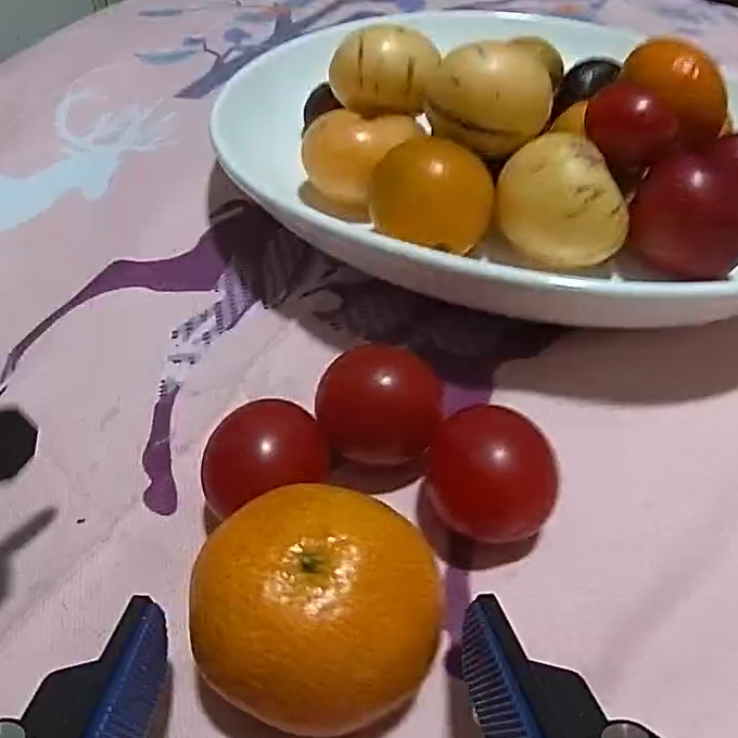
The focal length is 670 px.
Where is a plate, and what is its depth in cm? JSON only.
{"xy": [255, 119], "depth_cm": 24.8}
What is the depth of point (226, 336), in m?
0.203
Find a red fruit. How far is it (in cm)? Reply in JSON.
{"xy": [689, 228], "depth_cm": 16.5}
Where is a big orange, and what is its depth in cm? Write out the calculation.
Position in the image: (315, 585)
Edges: (190, 592), (438, 628)
Size in pixels = √((438 - 190)² + (628 - 592)²) = 251 px
Real size ≈ 4.3 cm
Depth = focal length × real size / size in pixels = 670 × 4.3 / 251 = 11.5 cm
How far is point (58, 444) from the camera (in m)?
0.182
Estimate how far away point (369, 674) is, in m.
0.105
